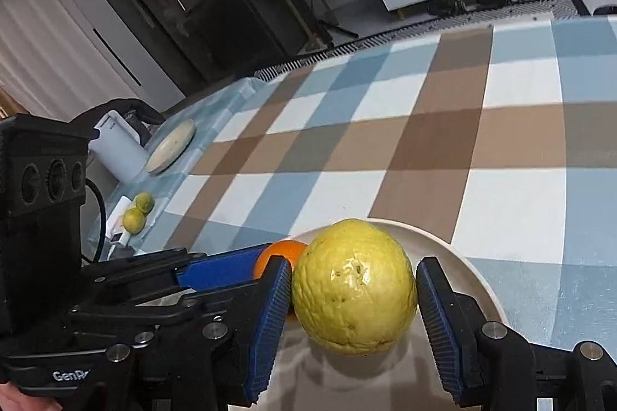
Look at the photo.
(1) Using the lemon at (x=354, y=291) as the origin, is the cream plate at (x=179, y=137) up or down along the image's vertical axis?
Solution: up
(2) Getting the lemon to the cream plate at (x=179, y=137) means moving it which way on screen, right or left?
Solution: left
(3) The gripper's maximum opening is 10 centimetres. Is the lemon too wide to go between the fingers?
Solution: no
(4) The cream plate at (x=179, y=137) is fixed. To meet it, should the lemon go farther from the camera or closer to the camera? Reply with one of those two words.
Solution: farther
